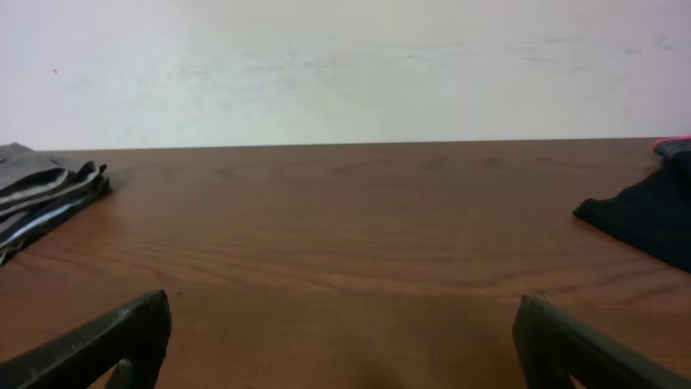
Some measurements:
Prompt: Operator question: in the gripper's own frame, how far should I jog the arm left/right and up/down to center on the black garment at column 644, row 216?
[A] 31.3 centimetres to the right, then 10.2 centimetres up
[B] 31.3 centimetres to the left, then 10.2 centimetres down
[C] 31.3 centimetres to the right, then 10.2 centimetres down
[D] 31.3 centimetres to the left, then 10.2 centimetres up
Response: C

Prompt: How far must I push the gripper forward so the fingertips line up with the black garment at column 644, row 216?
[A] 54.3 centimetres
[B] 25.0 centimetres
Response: B

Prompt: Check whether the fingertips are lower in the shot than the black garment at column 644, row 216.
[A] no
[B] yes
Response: B

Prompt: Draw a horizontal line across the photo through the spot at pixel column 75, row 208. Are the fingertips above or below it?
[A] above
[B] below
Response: B

